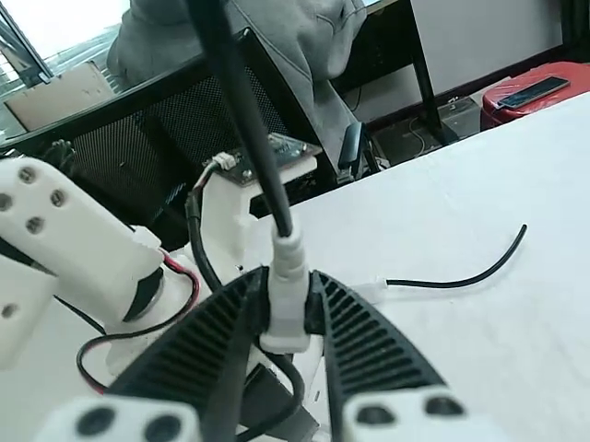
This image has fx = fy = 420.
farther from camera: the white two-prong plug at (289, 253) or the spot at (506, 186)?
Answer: spot at (506, 186)
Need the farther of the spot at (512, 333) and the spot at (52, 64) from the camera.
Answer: spot at (52, 64)
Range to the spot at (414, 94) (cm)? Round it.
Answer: 159
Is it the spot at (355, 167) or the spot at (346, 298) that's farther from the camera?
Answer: spot at (355, 167)
